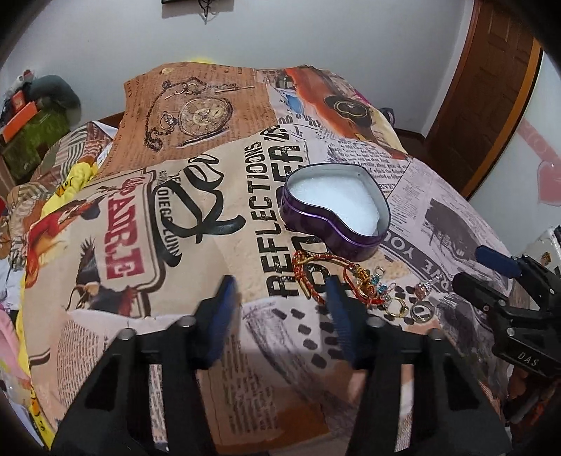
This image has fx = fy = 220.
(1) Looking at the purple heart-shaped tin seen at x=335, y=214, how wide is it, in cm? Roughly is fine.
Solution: 10 centimetres.
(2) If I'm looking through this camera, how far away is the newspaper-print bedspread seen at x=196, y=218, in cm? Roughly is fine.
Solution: 21 centimetres.
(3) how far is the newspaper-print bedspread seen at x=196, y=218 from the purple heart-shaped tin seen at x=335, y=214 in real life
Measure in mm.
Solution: 135 millimetres.
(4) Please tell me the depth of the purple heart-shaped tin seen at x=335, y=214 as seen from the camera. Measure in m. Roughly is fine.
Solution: 0.17 metres.
